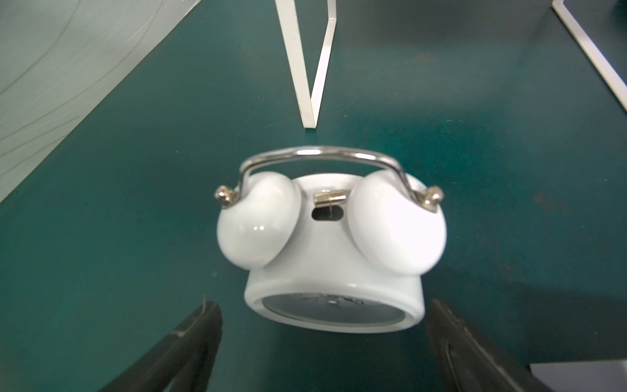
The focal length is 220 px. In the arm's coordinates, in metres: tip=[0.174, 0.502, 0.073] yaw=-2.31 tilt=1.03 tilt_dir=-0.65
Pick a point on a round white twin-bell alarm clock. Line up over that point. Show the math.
Round white twin-bell alarm clock: pixel (336, 240)
Where the gripper would land: (337, 327)
Offset right in the picture ≈ 0.006 m
Offset up in the picture ≈ 0.024 m
Picture right, in the arm's axes = (cos(yaw), sin(yaw)) = (cos(-2.31), sin(-2.31)) = (-0.674, -0.739)
Picture up, in the arm's axes = (-sin(yaw), cos(yaw)) = (0.739, -0.674)
Move = offset right × picture right + offset up × picture up = 0.006 × (-0.674, -0.739) + 0.024 × (0.739, -0.674) = (0.014, -0.021) m
Goal = tip + move = (0.174, 0.502) + (0.014, -0.021) = (0.188, 0.481) m
Distance to move = √(0.014² + (-0.021)²) = 0.025 m
Already lined up (within 0.02 m)? 0.025 ≥ 0.02, so no
